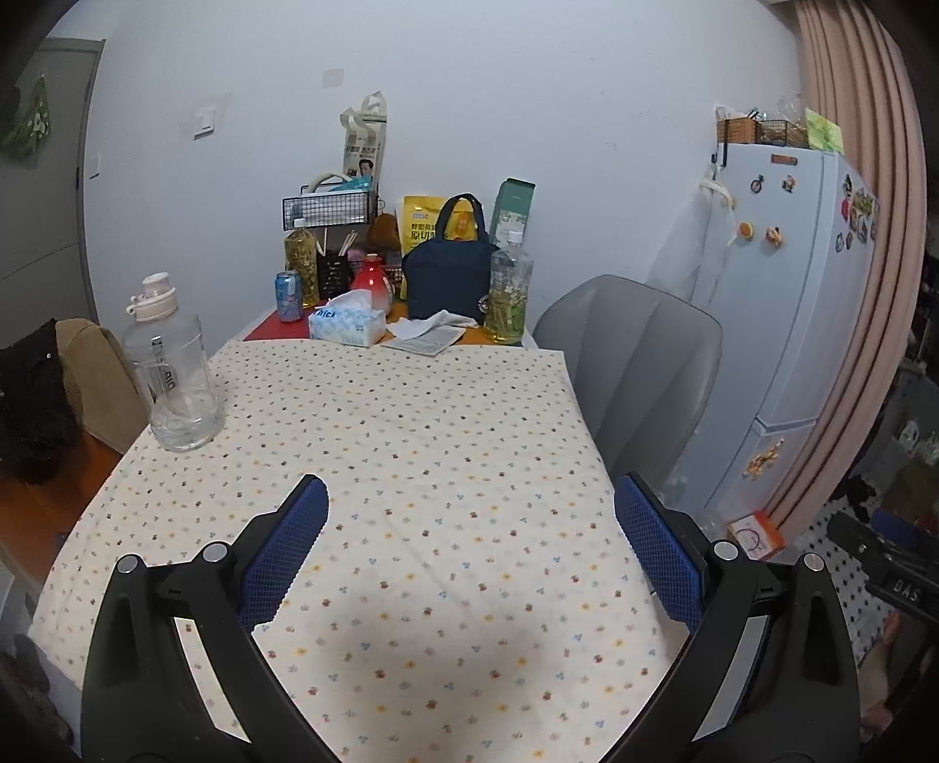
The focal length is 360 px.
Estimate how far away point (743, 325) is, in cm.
89.6
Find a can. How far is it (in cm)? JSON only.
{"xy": [288, 290], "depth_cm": 72.5}
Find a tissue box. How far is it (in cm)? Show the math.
Position in the image: (357, 327)
Edge pixels: (345, 344), (348, 308)
Size in pixels = √((348 - 345)² + (344 - 308)²) = 36 px
Actual size ≈ 6.9 cm
Distance = focal length × actual size / size in pixels = 360 × 6.9 / 36 = 69.0 cm
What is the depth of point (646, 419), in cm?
69.3
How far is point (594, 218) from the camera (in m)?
1.030
